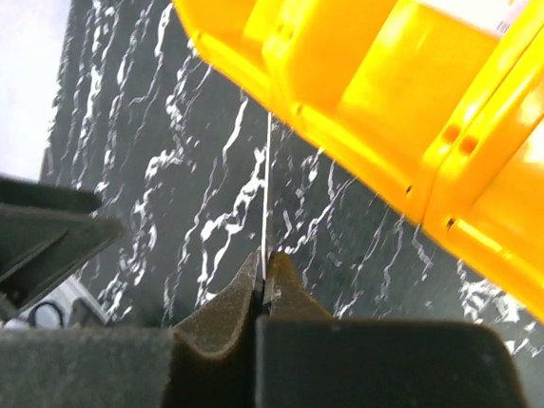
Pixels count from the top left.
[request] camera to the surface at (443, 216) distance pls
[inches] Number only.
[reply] 8
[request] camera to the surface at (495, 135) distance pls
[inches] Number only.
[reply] 7
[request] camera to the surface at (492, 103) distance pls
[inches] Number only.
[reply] 7
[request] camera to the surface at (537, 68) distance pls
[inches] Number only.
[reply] 6
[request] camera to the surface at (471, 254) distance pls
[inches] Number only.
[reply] 9
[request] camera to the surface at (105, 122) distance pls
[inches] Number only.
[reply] 20
